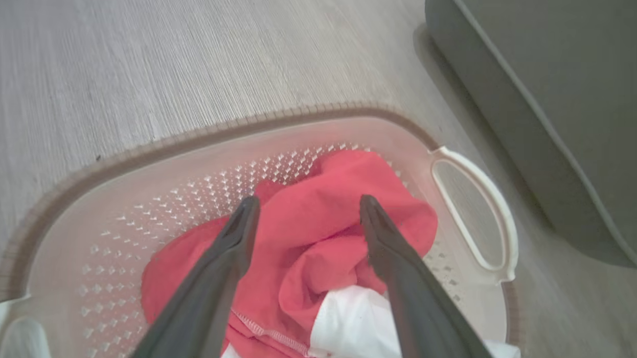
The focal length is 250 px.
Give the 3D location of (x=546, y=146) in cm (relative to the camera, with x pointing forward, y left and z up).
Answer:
(35.2, -33.2, 4.7)

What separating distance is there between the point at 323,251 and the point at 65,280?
6.17 inches

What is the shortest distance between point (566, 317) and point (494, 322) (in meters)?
0.365

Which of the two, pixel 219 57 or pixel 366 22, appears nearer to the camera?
pixel 219 57

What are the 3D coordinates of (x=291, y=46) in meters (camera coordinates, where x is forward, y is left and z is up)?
(0.413, 0.047, 0.224)

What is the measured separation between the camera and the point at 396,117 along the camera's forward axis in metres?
0.216

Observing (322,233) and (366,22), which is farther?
(366,22)

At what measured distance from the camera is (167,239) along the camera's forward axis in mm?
229

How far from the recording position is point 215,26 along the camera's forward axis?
38.1 cm

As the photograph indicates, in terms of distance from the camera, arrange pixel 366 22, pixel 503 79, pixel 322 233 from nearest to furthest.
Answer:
pixel 322 233
pixel 503 79
pixel 366 22

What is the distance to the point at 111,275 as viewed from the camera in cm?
17.5

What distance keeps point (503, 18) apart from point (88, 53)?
0.571 m

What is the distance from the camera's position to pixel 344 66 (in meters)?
0.434

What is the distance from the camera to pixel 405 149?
23.2cm

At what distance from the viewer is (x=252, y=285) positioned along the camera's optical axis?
0.189m

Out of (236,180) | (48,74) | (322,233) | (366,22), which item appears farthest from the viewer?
(366,22)

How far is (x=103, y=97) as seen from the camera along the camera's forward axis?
11.67 inches

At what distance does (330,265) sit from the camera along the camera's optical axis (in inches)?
7.22

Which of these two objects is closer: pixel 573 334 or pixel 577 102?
pixel 577 102

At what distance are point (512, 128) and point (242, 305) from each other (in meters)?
0.458

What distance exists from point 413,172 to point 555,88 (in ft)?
0.868

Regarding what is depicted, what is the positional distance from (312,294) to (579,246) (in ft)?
1.499

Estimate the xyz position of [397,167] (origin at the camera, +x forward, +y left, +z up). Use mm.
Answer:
(248, -78, 11)
